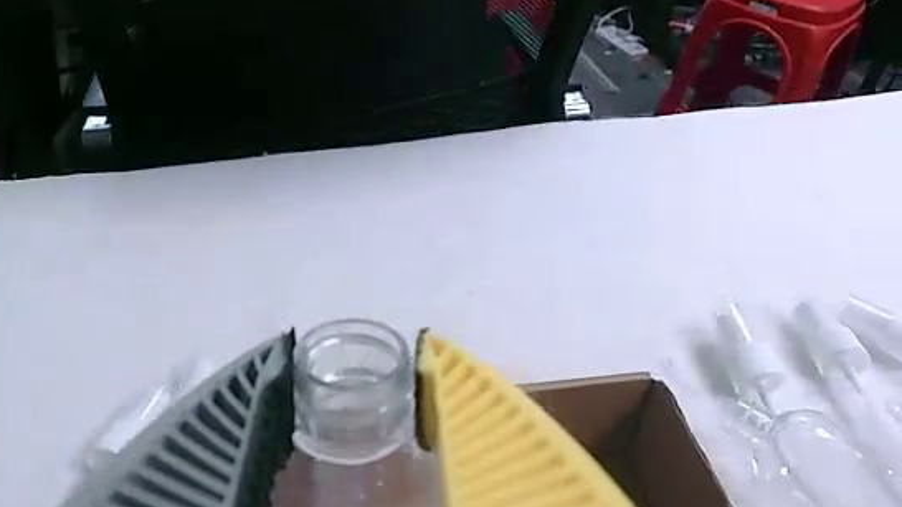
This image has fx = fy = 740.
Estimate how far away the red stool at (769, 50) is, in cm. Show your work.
True size ≈ 33.1 cm
Endpoints: (696, 20), (839, 79)
Size in pixels = √((839 - 696)² + (79 - 20)²) = 155 px
Depth = focal length × true size / size in pixels = 740 × 33.1 / 155 = 158.0 cm
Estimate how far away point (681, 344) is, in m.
0.396
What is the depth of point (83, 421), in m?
0.343
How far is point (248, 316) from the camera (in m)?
0.400
